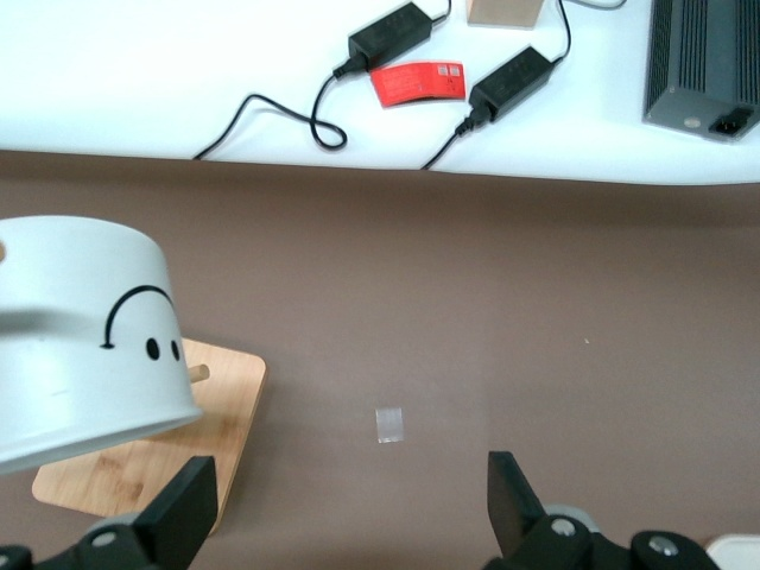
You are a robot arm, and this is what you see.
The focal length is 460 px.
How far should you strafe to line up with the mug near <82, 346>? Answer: 10 centimetres left.
